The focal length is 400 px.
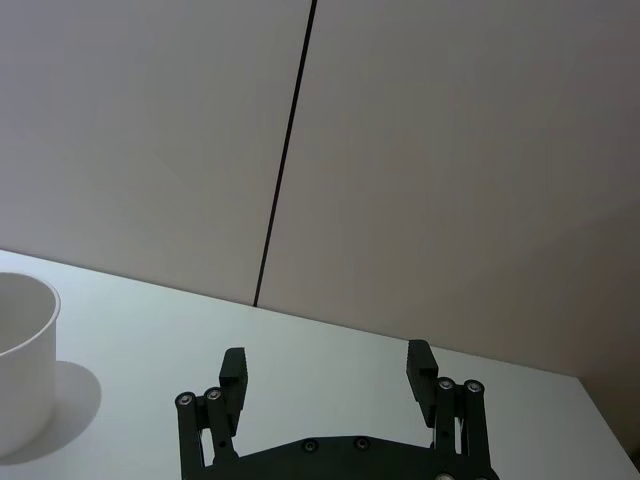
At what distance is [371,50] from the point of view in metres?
0.334

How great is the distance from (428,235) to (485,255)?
6.5cm

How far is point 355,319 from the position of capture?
476mm

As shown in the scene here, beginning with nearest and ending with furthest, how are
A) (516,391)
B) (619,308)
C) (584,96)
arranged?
(584,96), (619,308), (516,391)

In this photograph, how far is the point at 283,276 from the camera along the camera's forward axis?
454 mm

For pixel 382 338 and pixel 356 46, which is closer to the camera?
pixel 356 46

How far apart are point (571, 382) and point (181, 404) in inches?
20.54

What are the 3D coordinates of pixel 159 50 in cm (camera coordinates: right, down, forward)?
(-14.0, -16.9, 34.7)

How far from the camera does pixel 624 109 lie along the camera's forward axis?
1.094 feet

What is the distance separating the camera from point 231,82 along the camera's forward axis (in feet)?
1.169

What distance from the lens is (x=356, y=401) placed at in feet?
1.352

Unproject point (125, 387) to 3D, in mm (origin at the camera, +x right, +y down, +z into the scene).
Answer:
(-173, 132, 352)

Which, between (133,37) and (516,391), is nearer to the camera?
(133,37)

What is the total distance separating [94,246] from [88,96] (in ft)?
0.555

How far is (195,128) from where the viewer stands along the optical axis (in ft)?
1.243

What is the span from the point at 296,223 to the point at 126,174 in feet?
0.601

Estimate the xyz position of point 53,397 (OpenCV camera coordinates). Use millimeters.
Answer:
(-204, 121, 301)

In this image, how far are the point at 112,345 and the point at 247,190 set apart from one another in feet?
0.663

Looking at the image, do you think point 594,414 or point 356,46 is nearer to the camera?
point 356,46

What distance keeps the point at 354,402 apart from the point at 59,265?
1.211ft

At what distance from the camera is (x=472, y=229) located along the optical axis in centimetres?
40.4

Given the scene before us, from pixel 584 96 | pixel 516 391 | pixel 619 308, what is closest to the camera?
pixel 584 96

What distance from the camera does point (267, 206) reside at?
41.4 cm
